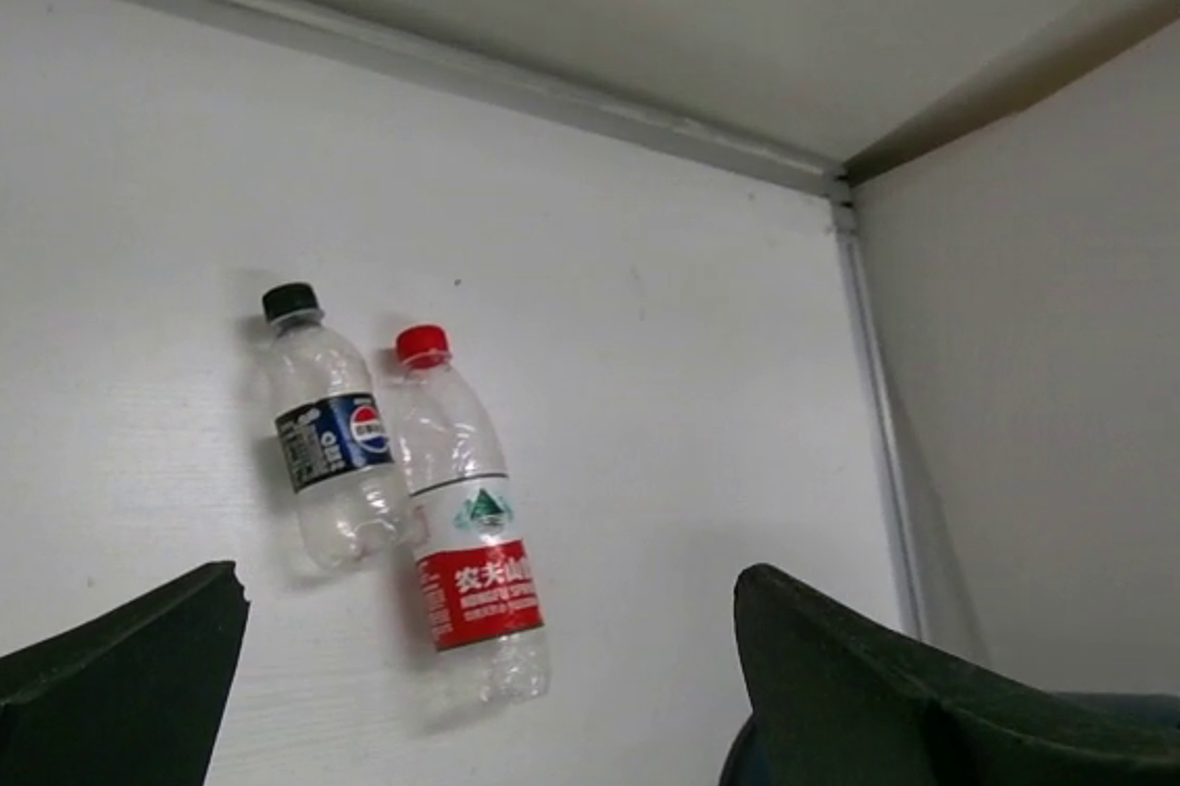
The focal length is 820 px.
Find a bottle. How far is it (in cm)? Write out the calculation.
Location: (349, 484)
Endpoints: (298, 283), (364, 557)
Span in the image = sqrt((364 - 298)^2 + (557 - 283)^2) = 282 px
Actual span: about 15.3 cm
Depth = focal length * actual span / span in the image = 820 * 15.3 / 282 = 44.5 cm
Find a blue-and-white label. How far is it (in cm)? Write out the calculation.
Location: (334, 436)
Endpoints: (285, 453), (380, 423)
Span in the image = sqrt((380 - 285)^2 + (453 - 423)^2) = 100 px
Actual span: about 5.2 cm
Depth = focal length * actual span / span in the image = 820 * 5.2 / 100 = 42.6 cm
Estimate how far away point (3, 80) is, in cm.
42.3
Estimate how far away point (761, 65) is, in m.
0.661
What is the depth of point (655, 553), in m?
0.590
